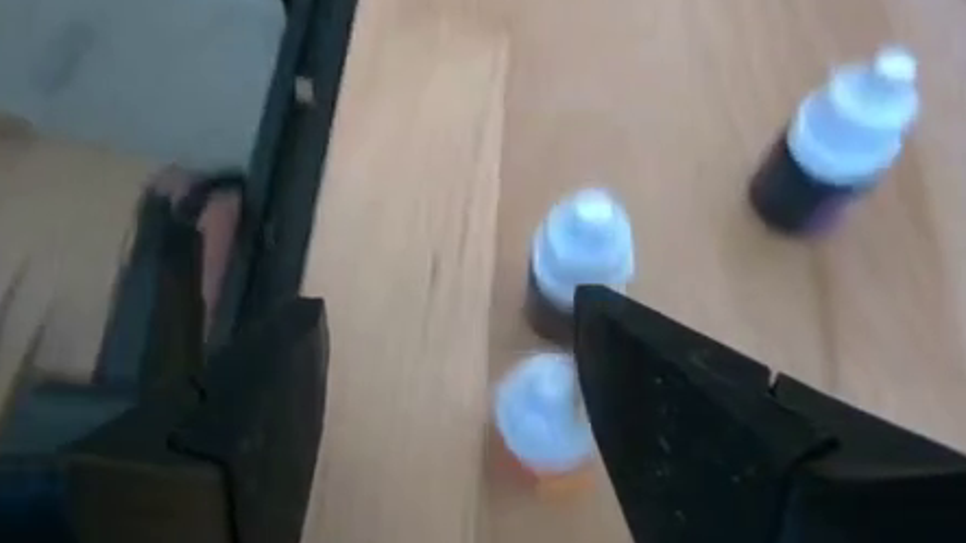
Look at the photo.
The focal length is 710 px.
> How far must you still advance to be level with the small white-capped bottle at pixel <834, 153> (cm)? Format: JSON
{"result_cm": 2.5}
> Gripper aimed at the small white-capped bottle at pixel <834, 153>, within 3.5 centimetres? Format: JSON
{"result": false}
